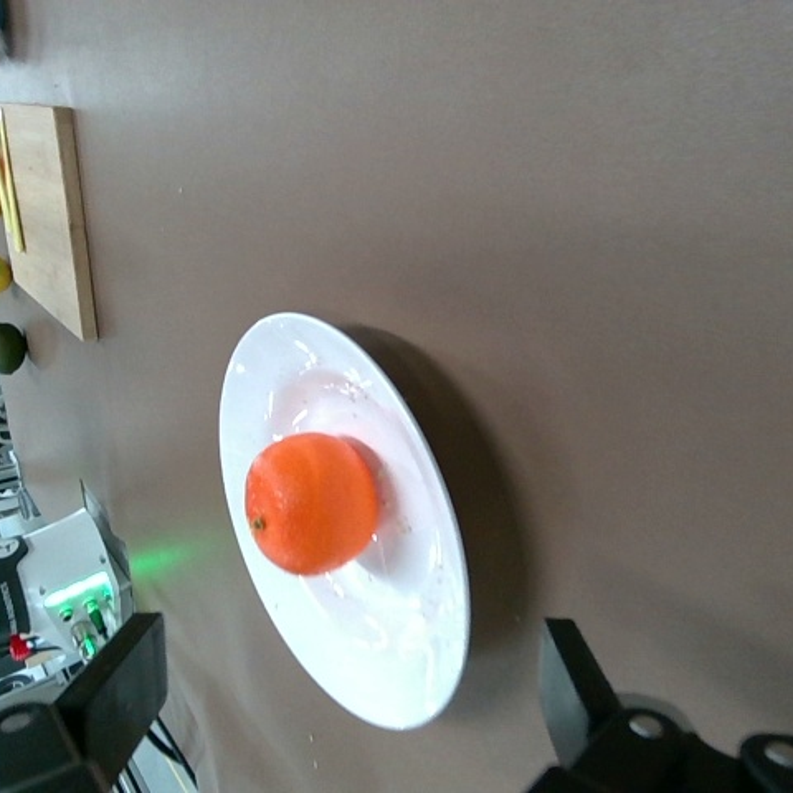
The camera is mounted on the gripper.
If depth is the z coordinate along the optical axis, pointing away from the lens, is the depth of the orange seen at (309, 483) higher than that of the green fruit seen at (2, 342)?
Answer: no
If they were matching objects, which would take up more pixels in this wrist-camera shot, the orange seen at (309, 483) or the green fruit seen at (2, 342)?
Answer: the orange
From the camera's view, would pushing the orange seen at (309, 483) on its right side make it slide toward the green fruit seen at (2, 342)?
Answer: yes
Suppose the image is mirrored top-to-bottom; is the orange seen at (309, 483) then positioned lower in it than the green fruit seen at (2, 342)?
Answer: no
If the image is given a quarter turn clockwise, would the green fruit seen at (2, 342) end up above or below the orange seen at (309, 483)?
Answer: above
